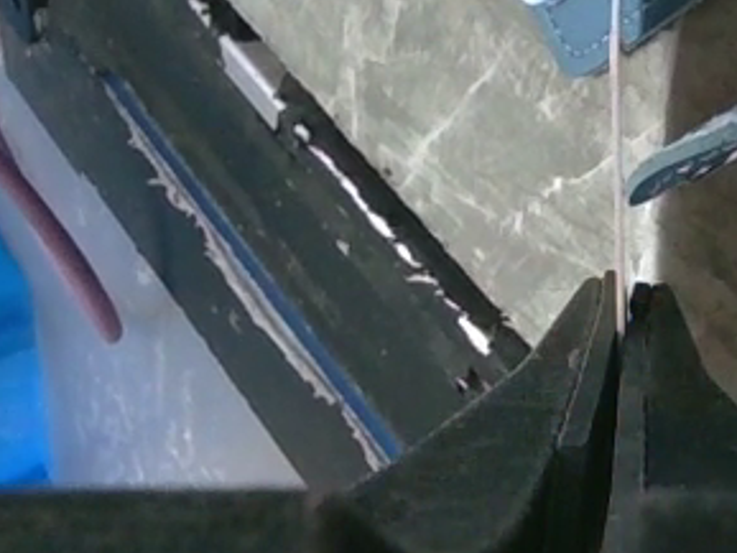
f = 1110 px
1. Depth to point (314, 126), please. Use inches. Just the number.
10.6
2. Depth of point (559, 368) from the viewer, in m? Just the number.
0.107
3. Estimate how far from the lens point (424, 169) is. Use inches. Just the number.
9.1
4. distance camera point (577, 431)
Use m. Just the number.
0.091
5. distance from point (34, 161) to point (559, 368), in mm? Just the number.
399
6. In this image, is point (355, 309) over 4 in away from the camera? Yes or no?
Yes.
